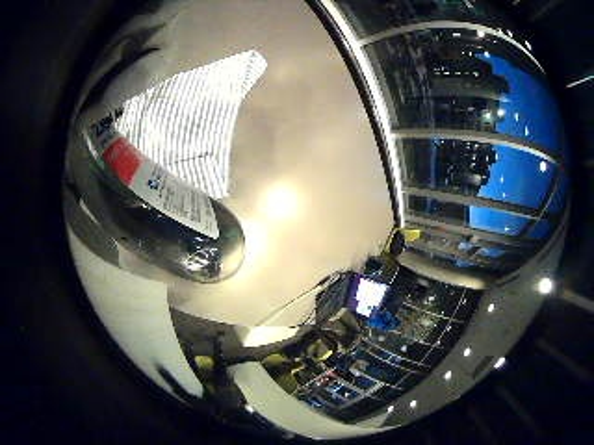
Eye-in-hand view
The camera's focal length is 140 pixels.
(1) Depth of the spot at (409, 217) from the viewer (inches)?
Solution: 121.9 inches
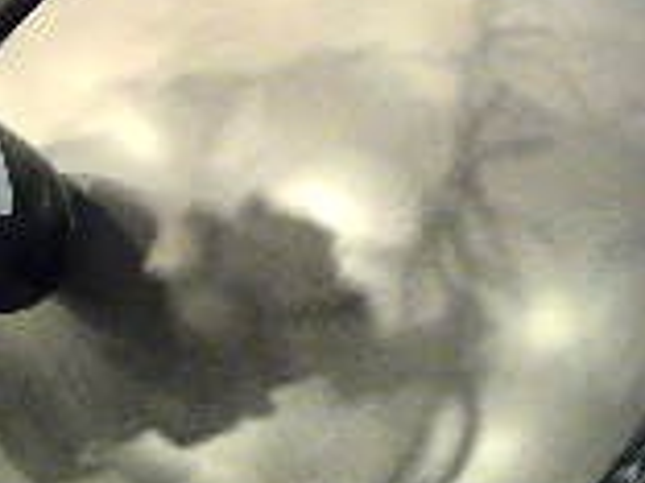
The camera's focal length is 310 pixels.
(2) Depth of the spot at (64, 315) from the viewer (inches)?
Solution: 3.8 inches
